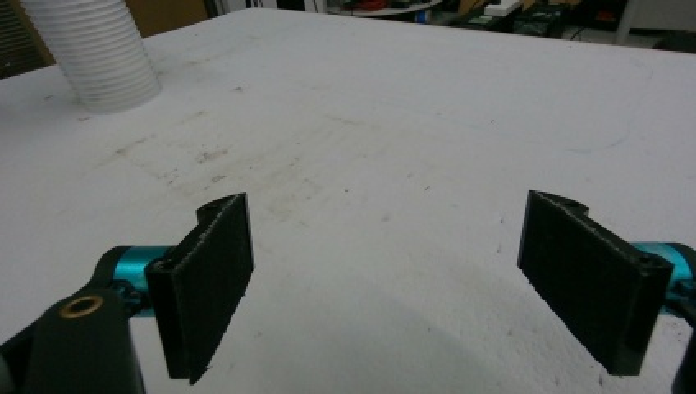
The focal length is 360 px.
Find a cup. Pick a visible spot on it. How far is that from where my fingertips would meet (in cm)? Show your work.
Where the fingertips would meet: at (375, 217), depth ≈ 11.2 cm
Cup: at (94, 50), depth ≈ 29.1 cm
Forward = object depth - fingertip depth = 29.1 - 11.2 = 17.9 cm
Right of the fingertips ≈ -21.7 cm
Down from the fingertips ≈ -12.7 cm
Total distance = sqrt(forward^2 + right^2 + down^2) = sqrt(17.9^2 + (-21.7)^2 + (-12.7)^2) = 30.9 cm
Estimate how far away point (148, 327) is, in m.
0.14
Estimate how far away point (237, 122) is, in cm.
28.0
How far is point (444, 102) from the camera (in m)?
0.27
